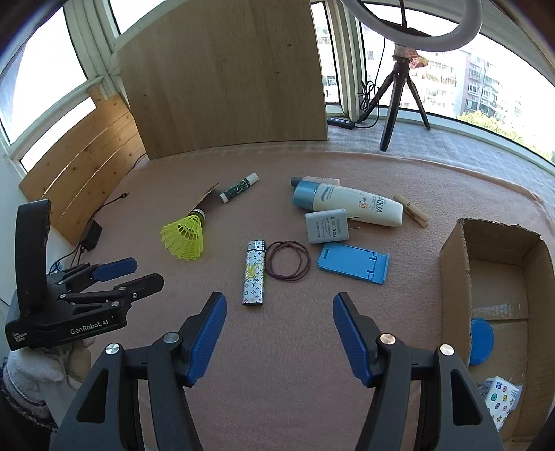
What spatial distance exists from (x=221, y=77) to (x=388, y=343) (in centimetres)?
50.3

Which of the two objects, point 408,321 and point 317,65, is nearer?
point 408,321

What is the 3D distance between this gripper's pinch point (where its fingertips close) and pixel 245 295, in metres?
0.11

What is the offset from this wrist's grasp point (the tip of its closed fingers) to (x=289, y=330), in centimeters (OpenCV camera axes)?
(1.0, 5.5, 7.4)

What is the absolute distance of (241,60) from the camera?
309mm

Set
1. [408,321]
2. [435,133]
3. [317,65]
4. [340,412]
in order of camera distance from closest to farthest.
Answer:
[340,412] < [408,321] < [317,65] < [435,133]

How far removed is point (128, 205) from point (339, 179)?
0.48 m

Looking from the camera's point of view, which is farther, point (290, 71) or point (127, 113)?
point (127, 113)

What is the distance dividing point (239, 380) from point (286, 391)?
0.162 feet

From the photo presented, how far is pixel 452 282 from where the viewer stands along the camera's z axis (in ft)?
0.51

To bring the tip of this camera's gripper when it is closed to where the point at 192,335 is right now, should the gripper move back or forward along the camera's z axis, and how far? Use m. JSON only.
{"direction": "back", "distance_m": 0.054}

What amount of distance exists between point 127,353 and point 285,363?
15.8 cm

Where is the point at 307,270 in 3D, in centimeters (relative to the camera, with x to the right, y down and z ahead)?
(3.3, 3.3, 23.7)

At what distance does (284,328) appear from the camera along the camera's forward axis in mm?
206

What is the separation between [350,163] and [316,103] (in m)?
0.14

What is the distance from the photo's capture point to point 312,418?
5.71 inches

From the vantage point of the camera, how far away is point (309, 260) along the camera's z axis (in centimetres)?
24.4

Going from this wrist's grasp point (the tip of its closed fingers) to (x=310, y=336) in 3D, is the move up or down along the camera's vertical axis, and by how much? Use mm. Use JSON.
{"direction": "down", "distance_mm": 58}

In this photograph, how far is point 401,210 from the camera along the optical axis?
237 millimetres

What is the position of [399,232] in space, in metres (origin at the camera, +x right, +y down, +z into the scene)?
(0.152, -0.010, 0.238)

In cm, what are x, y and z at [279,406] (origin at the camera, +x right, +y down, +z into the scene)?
(0.0, 15.7, 15.9)

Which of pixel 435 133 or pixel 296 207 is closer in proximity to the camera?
pixel 296 207

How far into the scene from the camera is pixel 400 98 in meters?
0.28

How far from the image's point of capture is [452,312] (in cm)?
14.5

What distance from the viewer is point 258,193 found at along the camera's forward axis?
13.18 inches

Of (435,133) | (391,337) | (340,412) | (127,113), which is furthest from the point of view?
(127,113)

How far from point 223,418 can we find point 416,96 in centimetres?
60.8
